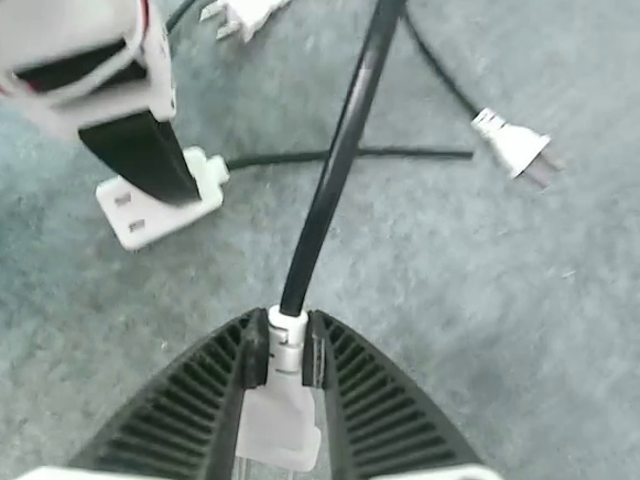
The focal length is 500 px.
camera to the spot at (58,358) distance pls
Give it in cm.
22.1 centimetres

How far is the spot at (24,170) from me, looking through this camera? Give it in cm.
23.1 centimetres

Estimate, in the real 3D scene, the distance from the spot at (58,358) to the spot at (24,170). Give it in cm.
8.9 centimetres

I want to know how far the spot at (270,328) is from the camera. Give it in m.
0.132 metres

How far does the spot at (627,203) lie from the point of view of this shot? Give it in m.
0.294 metres

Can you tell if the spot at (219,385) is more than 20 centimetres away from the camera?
no

